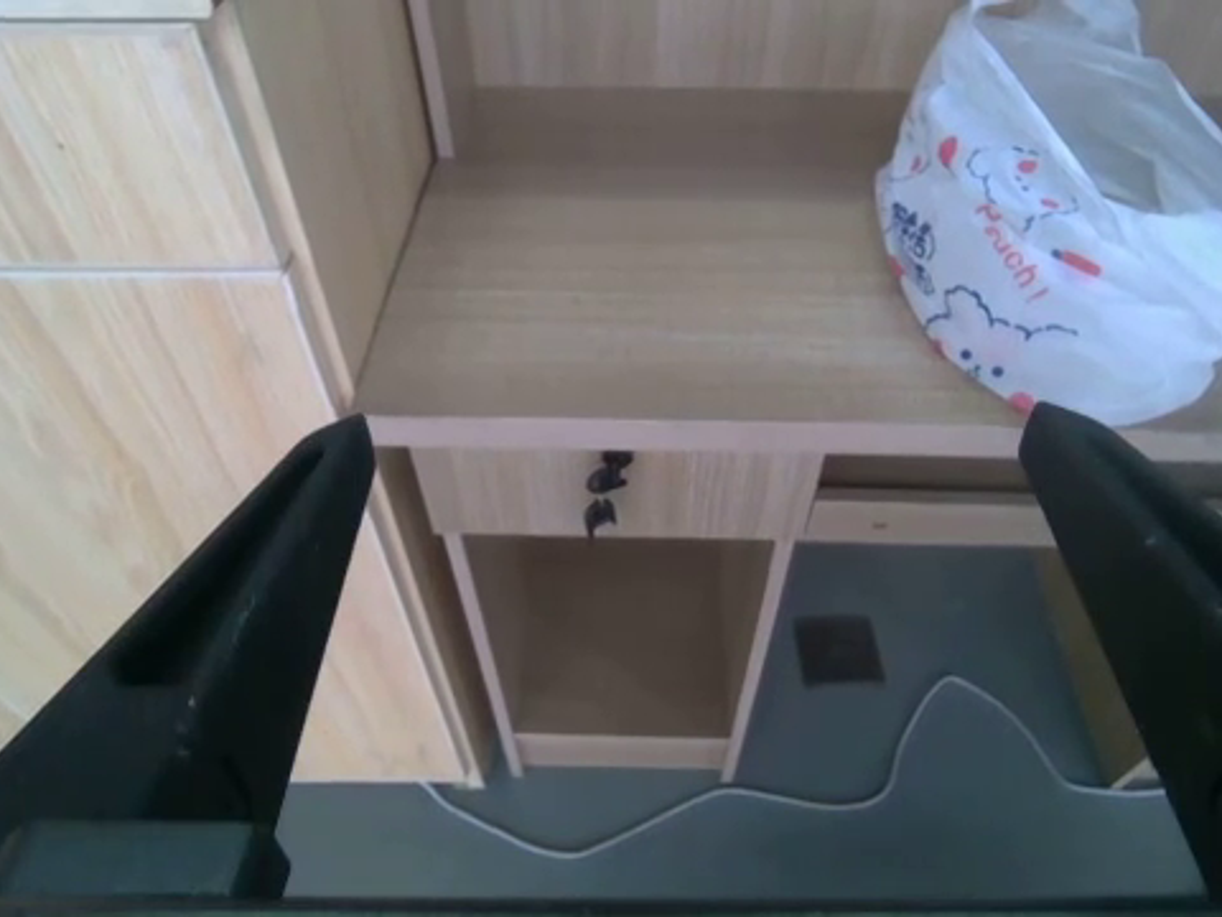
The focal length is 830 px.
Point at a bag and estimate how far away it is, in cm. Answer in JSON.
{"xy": [1101, 245], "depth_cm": 44.1}
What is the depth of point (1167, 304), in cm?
44.1
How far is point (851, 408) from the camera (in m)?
0.502
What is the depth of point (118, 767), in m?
0.071
